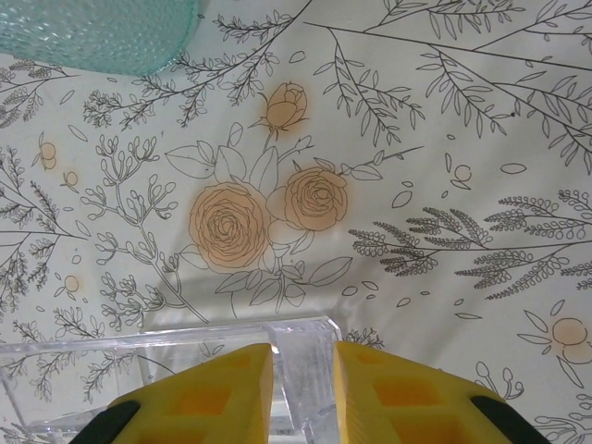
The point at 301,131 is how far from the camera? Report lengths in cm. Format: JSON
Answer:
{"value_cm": 15}
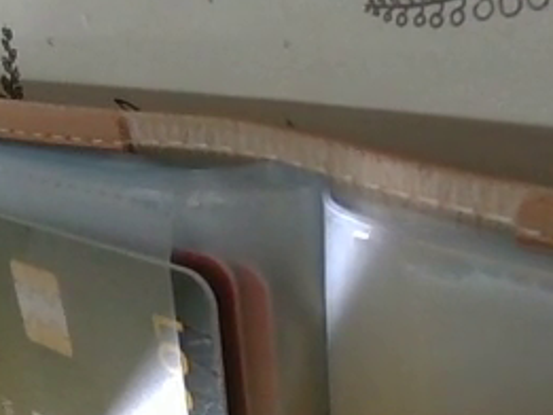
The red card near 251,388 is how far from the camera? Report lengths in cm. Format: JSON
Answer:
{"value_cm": 8}
